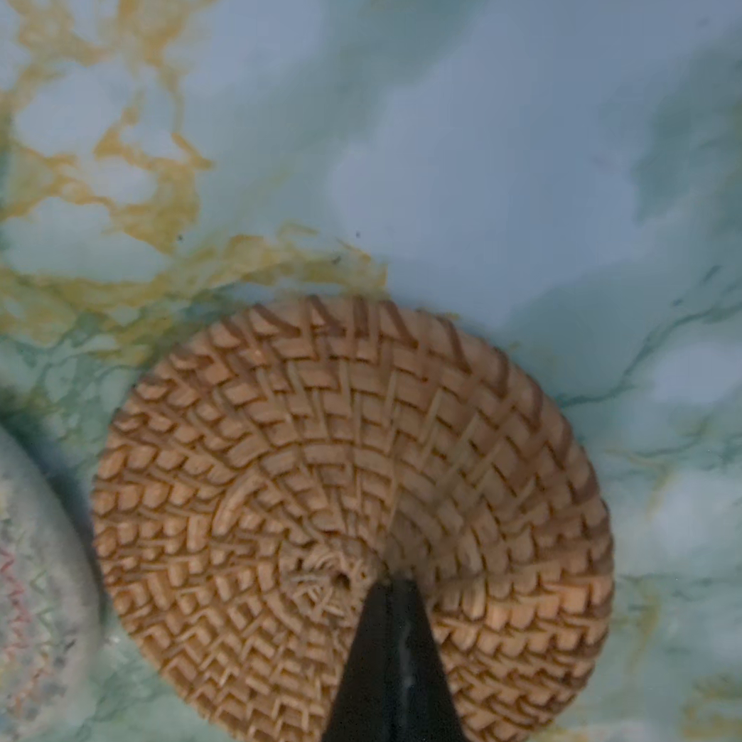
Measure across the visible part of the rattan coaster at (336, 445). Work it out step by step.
Real size ≈ 10.0 cm
Opposite edges: (95, 543), (607, 516)
Apparent size = √((607 - 95)² + (543 - 516)²) = 513 px
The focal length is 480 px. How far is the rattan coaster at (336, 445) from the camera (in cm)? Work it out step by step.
Depth = focal length × real size / apparent size = 480 × 10.0 / 513 = 9.4 cm
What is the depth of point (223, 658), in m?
0.103
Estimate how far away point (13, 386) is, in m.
0.097
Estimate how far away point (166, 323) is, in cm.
9.0
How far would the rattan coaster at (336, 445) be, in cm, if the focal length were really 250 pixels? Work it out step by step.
Depth = focal length × real size / apparent size = 250 × 10.0 / 513 = 4.9 cm
